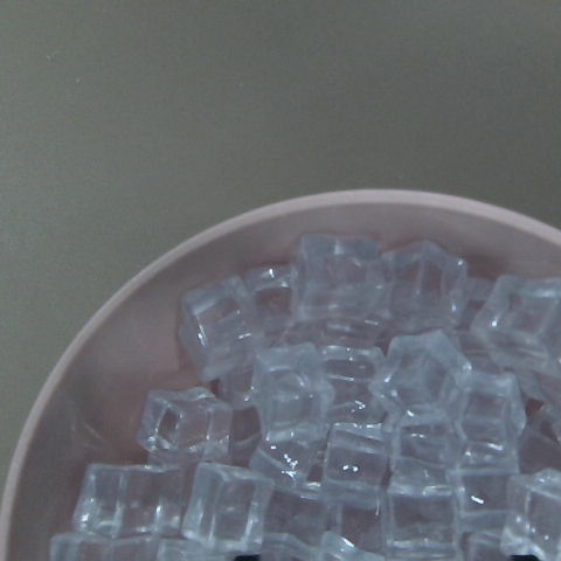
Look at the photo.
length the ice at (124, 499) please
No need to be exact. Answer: Somewhere around 3 centimetres.
